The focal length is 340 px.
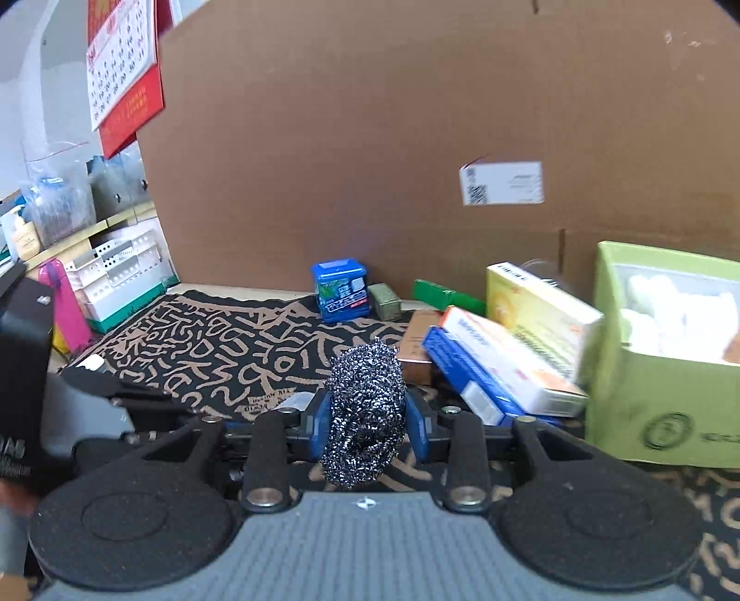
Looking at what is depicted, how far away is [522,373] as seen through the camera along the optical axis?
7.35 inches

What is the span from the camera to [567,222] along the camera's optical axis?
0.928 ft

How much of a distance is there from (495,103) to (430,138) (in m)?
0.075

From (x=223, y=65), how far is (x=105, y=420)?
1.473 feet

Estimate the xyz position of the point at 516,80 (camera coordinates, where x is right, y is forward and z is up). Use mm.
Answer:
(136, 234, 211)

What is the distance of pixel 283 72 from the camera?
0.324m

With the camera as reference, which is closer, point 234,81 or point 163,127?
point 234,81

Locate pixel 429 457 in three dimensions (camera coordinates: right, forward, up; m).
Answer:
(0.018, 0.091, -0.040)

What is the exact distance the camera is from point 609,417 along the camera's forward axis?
0.509ft

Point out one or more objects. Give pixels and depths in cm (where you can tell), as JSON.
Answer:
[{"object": "blue cube pack", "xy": [342, 289], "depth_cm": 37.0}, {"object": "open light green box", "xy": [667, 360]}, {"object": "small olive block", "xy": [385, 300], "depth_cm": 37.1}, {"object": "steel wool scrubber", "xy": [365, 411], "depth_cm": 12.7}]

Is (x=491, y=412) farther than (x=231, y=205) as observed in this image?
No

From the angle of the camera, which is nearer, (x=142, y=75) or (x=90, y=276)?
(x=142, y=75)

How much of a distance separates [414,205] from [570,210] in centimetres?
16.1

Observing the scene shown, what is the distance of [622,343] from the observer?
0.458 feet

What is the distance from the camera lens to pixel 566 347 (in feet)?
0.710

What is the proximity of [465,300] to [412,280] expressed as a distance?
0.317ft

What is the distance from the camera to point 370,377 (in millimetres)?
137

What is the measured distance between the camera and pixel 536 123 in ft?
0.814
